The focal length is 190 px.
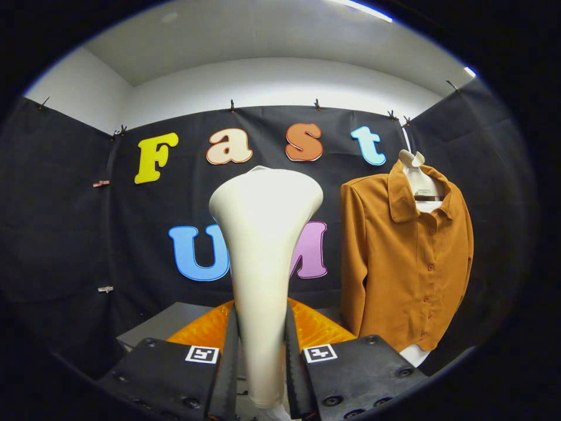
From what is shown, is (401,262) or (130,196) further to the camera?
(130,196)

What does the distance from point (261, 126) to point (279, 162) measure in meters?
0.263

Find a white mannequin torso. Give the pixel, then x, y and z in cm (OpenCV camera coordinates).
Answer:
[418,178], at (35.9, -9.7, 39.3)

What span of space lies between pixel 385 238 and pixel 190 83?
154.5 cm

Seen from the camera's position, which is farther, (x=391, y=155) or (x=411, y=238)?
(x=391, y=155)

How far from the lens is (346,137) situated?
37.17 inches

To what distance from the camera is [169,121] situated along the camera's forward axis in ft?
2.824

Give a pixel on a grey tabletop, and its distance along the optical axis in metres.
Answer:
(164, 324), 0.339 metres

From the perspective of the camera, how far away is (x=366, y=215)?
36.4 cm

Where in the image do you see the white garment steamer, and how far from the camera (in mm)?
(260, 245), 118 mm

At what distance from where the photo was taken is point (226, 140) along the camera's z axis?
87.9 centimetres

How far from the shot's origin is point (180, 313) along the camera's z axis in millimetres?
426

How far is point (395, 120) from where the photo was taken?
101.3cm

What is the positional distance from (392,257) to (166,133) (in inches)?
46.11

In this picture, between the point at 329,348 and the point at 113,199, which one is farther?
the point at 113,199

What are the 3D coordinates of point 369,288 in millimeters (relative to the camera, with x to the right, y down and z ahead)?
(186, 178, 330)

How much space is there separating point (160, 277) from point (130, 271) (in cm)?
20.2

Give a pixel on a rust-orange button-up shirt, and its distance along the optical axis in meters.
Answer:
(407, 257), 0.340 meters

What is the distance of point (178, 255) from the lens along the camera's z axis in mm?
786

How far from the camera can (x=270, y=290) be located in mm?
111

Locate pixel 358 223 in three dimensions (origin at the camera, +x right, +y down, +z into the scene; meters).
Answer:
(0.161, 0.029, 0.370)
